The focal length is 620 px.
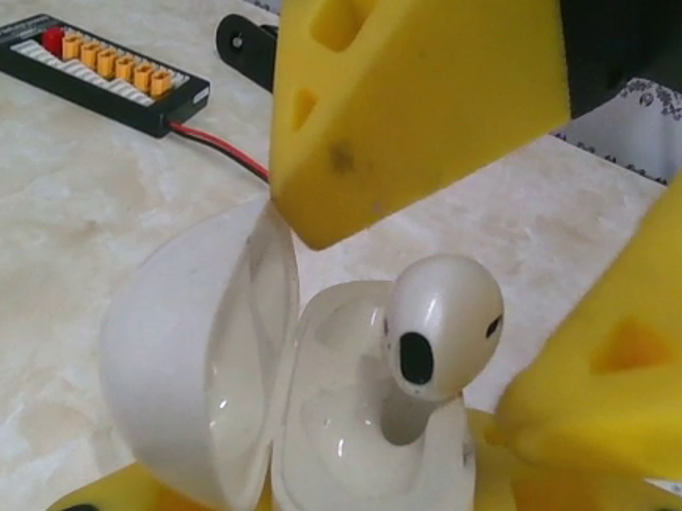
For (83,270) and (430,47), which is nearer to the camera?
(430,47)

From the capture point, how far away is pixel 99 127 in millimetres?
404

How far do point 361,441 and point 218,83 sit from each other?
1.521 ft

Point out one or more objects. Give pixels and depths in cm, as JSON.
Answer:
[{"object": "charging case", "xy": [348, 464], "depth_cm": 6.2}, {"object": "seated earbud", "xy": [442, 331], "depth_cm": 7.1}]

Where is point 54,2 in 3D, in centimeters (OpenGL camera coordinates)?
(-24.5, 21.6, -52.2)

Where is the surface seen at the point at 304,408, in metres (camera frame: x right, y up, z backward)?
(-0.004, -0.017, -0.068)

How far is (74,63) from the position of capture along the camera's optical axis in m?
0.42

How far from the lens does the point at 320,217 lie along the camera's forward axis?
0.09m

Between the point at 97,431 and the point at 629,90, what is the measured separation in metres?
0.60

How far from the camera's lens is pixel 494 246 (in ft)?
1.38

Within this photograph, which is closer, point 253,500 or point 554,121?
point 253,500

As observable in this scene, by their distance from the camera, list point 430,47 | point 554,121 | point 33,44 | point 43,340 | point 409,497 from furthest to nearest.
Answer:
point 33,44, point 43,340, point 554,121, point 430,47, point 409,497

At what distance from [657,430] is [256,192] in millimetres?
361

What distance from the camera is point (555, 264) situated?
0.42m

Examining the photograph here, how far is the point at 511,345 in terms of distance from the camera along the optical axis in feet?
1.15

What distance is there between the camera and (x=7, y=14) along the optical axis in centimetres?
48.5

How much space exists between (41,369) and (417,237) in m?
0.23

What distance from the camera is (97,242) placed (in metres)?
0.33
